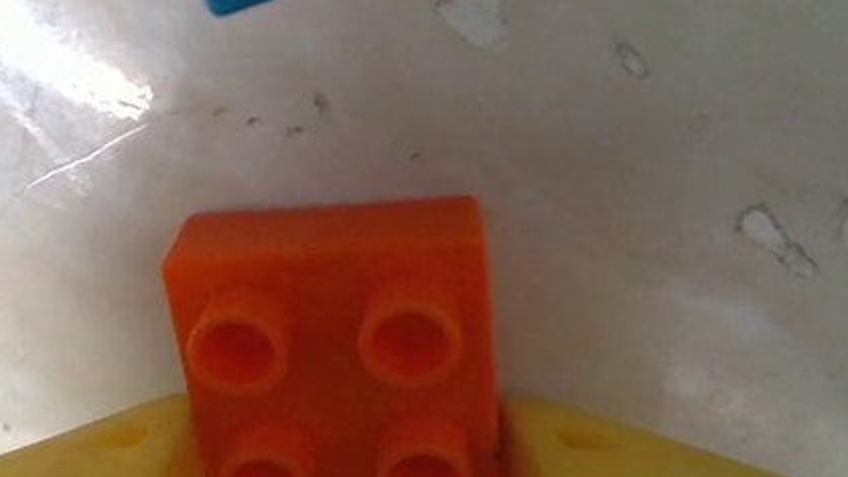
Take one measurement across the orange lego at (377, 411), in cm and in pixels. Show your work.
True size ≈ 3.1 cm
Opposite edges: (195, 424), (496, 404)
Size in pixels = √((496 - 195)² + (424 - 404)²) = 302 px
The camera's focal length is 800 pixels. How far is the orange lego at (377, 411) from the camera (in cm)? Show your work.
Depth = focal length · true size / size in pixels = 800 · 3.1 / 302 = 8.2 cm
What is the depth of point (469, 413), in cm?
8.0
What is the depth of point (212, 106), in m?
0.08
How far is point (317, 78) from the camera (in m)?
0.08
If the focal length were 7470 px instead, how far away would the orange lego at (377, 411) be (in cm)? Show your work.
Depth = focal length · true size / size in pixels = 7470 · 3.1 / 302 = 76.7 cm
